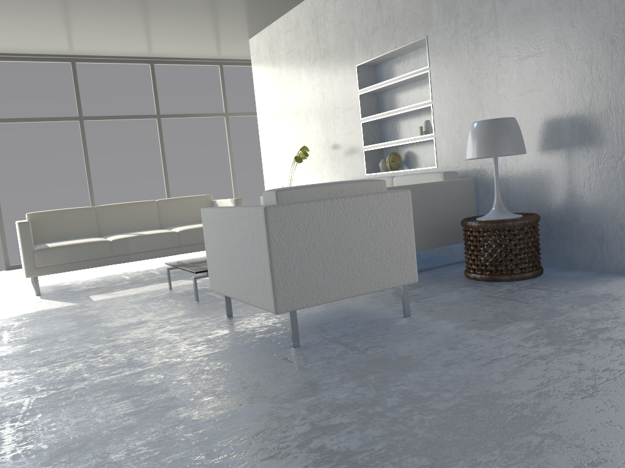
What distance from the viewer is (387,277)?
8.00ft

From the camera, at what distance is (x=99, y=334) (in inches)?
110

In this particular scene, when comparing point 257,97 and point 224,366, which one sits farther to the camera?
point 257,97

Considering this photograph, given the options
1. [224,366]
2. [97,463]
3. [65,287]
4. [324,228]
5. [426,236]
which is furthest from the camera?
[65,287]

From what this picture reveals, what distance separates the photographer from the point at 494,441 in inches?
51.8

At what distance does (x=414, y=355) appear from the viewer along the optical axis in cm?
199

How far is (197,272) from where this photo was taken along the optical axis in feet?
11.0

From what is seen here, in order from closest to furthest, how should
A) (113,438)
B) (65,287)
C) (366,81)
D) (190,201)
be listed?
(113,438), (65,287), (366,81), (190,201)

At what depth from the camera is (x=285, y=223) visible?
7.13ft

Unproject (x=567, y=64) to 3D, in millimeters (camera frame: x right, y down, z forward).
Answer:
(1464, -974, 3102)

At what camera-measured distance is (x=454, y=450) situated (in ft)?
4.24

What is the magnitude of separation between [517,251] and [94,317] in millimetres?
2492

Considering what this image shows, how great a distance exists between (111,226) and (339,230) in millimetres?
3414

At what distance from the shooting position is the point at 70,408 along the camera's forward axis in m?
1.81

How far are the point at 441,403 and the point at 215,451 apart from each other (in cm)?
65

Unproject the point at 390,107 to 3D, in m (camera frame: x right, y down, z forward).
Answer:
(0.70, -1.14, 4.85)

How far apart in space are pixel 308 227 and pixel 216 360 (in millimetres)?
650

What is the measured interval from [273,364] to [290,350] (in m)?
0.16

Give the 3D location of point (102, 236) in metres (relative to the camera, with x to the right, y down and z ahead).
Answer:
(-1.96, 0.02, 5.04)

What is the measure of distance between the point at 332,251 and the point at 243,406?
82 centimetres

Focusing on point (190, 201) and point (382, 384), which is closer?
point (382, 384)

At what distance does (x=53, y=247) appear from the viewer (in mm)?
4301

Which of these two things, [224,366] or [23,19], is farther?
[23,19]
